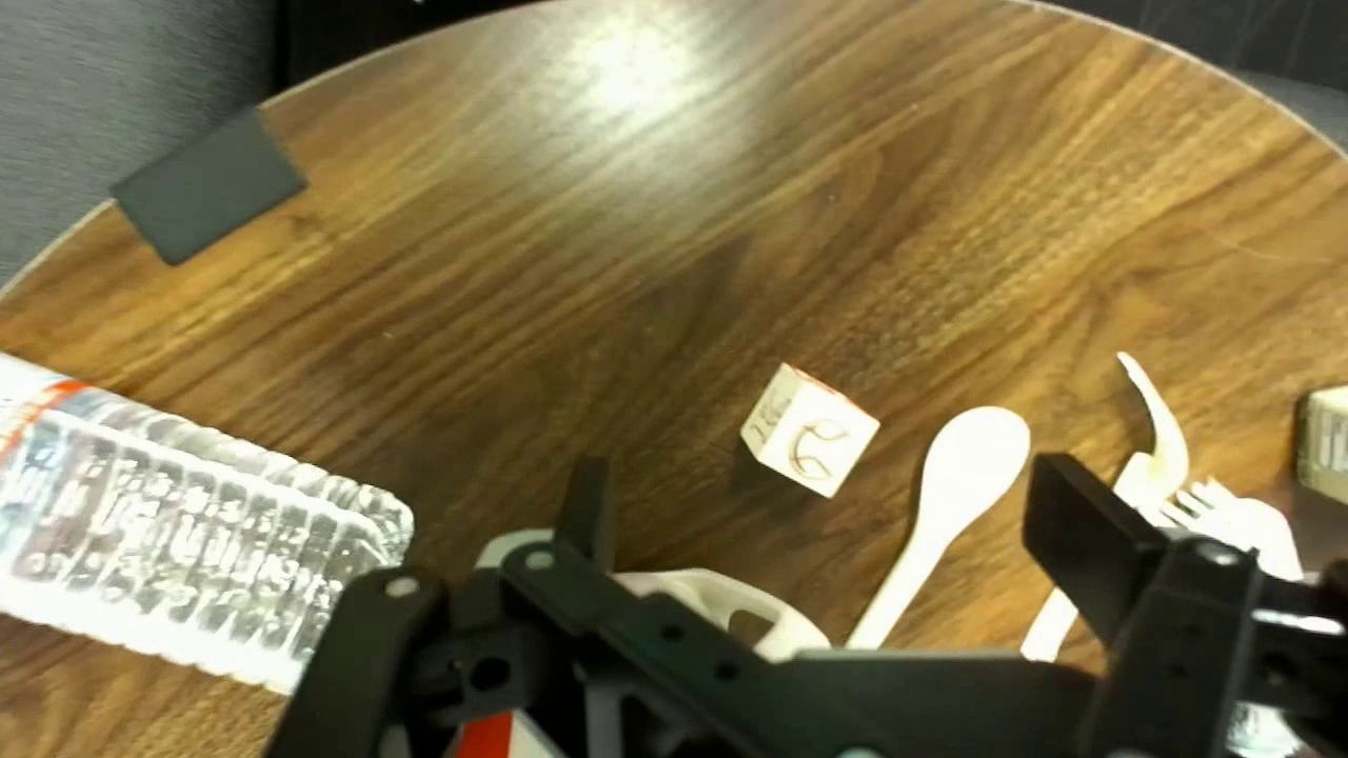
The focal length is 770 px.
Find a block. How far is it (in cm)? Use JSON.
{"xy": [808, 432], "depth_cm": 25.3}
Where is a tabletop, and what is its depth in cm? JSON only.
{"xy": [504, 263], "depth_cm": 25.2}
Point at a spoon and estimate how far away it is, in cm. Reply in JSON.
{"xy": [946, 510], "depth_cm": 29.6}
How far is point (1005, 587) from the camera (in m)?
0.312
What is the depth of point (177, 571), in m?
0.217
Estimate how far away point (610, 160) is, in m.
0.248
